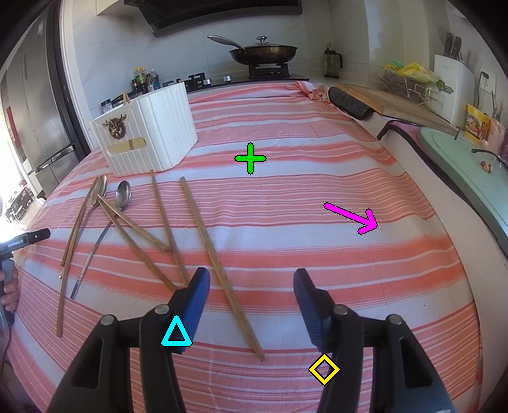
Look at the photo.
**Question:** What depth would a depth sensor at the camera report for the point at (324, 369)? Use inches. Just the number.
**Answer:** 3.5

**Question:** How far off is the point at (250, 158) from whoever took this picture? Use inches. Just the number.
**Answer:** 10.8

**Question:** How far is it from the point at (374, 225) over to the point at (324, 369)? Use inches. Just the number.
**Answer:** 5.4

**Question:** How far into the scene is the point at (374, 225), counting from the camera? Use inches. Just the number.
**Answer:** 6.5

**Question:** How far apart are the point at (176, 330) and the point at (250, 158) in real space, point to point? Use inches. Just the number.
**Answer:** 9.8

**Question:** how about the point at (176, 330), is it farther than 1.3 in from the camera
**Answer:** yes

